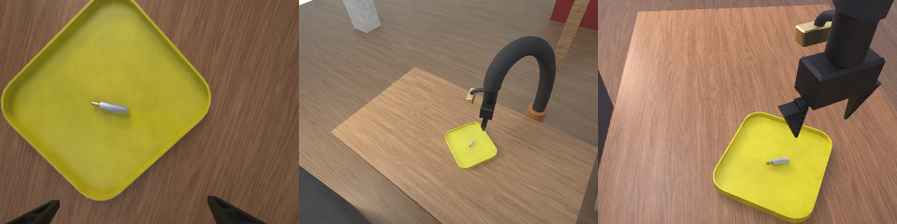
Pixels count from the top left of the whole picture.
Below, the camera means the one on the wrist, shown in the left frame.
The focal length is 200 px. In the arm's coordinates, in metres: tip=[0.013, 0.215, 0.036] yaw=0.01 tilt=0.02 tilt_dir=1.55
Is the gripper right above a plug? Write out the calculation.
Plug: at (110, 107)
Where the gripper would land: (141, 142)
Error right in the picture ≈ -0.034 m
Error up in the picture ≈ 0.045 m
Picture right, in the arm's axes = (cos(yaw), sin(yaw)) = (cos(0.01), sin(0.01)) = (1.000, 0.010)
Picture up, in the arm's axes = (-sin(yaw), cos(yaw)) = (-0.010, 1.000)
Move = error right × picture right + error up × picture up = -0.034 × (1.000, 0.010) + 0.045 × (-0.010, 1.000) = (-0.034, 0.045) m
New position = tip + move = (0.013, 0.215) + (-0.034, 0.045) = (-0.021, 0.260) m
Length of the move = √((-0.034)² + 0.045²) = 0.056 m
Lined up (within 0.02 m)? 0.056 ≥ 0.02, so no
